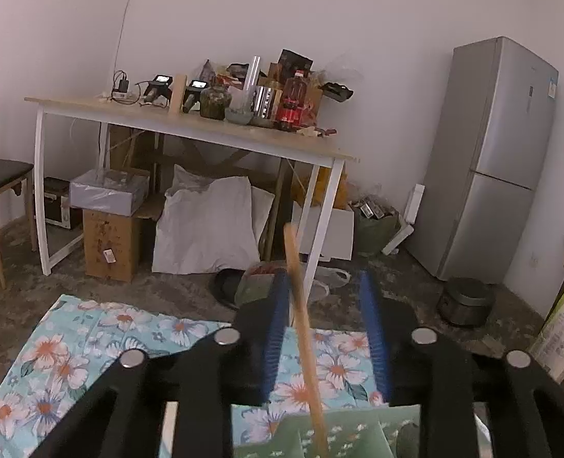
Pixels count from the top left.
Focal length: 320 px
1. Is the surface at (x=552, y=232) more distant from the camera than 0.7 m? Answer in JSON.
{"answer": true}
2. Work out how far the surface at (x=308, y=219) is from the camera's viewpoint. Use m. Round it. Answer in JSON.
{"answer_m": 1.82}
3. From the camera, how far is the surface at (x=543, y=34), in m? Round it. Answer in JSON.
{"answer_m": 1.51}
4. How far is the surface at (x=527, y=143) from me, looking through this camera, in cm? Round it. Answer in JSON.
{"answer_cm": 150}
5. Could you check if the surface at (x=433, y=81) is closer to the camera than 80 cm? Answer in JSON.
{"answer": false}
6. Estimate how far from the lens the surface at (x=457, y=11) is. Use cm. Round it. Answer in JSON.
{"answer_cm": 173}
